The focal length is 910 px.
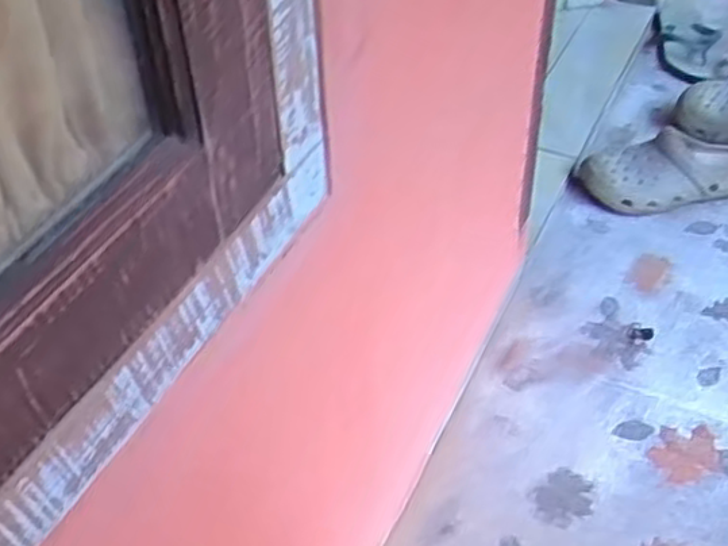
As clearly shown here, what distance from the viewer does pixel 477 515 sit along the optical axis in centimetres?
100.2

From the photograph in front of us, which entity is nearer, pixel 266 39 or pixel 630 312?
pixel 266 39

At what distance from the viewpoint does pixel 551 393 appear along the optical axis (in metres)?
1.109

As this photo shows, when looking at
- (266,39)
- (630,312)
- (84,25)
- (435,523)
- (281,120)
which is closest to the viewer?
(84,25)

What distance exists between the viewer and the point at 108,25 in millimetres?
380

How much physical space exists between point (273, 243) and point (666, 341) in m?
0.748

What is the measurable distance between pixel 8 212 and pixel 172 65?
95 mm

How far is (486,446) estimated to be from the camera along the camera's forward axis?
1.057 metres

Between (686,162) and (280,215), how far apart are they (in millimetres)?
895

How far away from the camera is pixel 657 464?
102.9 centimetres

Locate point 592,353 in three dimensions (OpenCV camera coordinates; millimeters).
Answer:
(287, 101, 1140)

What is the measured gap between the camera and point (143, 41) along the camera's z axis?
39.2 centimetres

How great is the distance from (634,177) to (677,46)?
0.313 m

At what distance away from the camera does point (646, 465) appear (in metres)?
1.032

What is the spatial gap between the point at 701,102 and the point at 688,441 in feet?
1.878

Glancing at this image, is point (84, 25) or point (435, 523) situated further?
point (435, 523)

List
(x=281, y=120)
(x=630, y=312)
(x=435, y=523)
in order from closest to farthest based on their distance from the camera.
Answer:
1. (x=281, y=120)
2. (x=435, y=523)
3. (x=630, y=312)

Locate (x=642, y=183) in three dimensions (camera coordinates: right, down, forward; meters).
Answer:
(0.390, -0.126, 1.270)

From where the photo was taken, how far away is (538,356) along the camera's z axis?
113.8cm

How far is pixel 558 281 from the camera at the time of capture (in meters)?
1.221

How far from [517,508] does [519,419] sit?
117 mm

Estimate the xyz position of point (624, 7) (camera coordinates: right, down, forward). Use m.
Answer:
(0.441, -0.449, 1.531)

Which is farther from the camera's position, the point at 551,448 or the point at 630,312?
the point at 630,312
